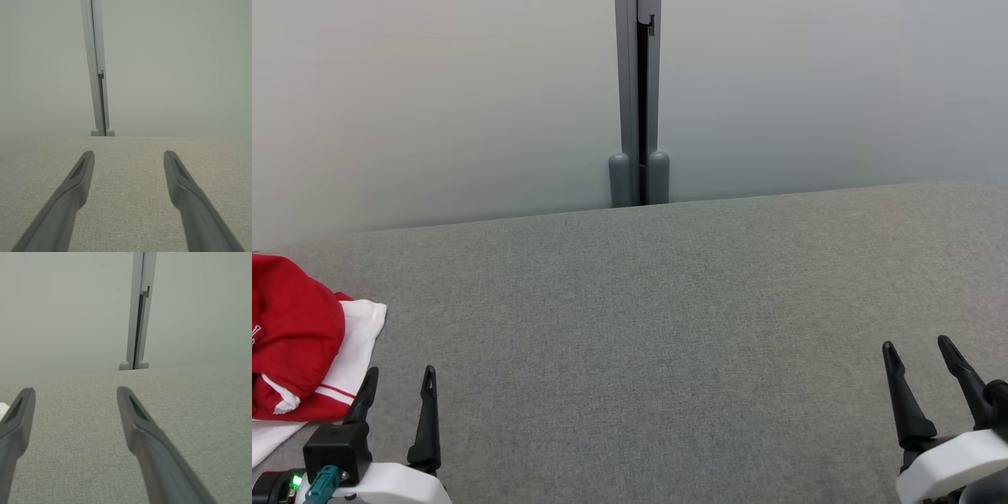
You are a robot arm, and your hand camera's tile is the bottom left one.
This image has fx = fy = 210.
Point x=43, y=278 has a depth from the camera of 59.9 cm.
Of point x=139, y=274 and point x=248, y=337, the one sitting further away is point x=248, y=337.
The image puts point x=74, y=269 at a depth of 61.4 cm.
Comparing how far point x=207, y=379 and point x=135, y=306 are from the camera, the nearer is point x=207, y=379.
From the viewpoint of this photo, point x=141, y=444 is 7.9 cm away.
